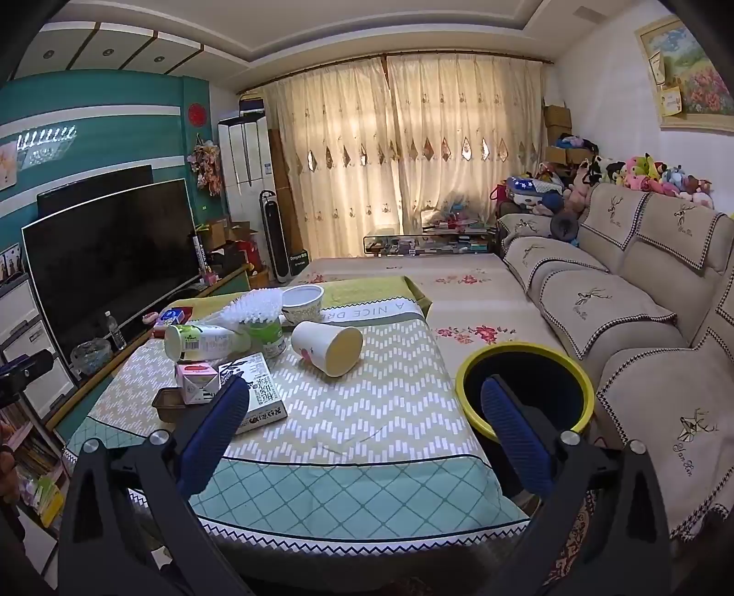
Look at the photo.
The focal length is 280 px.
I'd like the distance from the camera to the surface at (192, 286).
194.8 cm.
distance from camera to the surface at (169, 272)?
I'd say 180.1 cm.
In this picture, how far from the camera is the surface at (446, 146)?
Depth: 252.9 cm.
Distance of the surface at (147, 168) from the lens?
Roughly 152.5 cm.
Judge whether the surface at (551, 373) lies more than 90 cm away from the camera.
no
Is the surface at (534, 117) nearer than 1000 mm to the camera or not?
no
